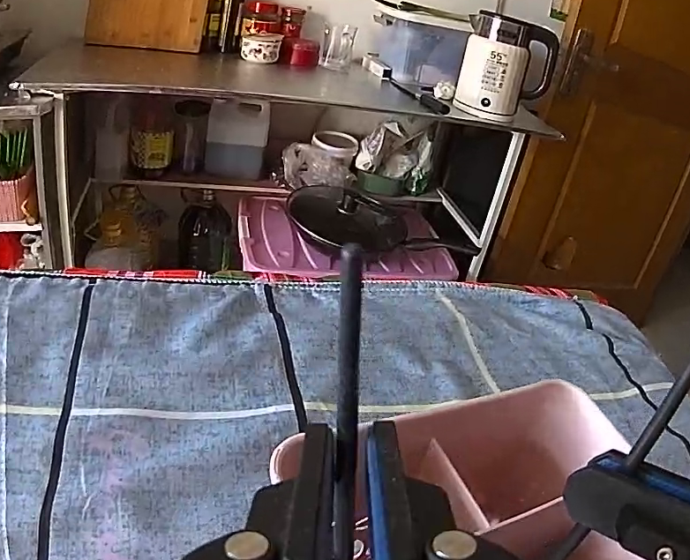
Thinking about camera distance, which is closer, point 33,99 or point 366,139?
point 33,99

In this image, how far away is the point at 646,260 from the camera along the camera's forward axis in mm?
1676

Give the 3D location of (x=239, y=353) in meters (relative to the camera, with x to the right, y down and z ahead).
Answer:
(-0.079, 0.055, 0.401)

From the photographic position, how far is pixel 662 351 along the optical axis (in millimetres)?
1803

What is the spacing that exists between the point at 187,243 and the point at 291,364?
1.186 m

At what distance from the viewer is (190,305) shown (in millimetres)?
436

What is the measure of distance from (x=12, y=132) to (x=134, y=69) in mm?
291

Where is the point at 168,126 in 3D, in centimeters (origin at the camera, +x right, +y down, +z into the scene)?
(-44.9, -39.2, 129.4)

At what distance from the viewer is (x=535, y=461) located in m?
0.240

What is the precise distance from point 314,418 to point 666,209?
1.648m

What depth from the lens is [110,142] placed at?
1.249 m

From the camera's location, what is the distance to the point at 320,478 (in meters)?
0.097

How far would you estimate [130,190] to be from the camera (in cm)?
133.2

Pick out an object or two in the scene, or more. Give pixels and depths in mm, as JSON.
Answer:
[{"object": "pink caddy", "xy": [531, 425], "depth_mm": 234}]

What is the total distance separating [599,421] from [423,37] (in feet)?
3.953

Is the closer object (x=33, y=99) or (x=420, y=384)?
(x=420, y=384)

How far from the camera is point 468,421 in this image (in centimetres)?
21.4
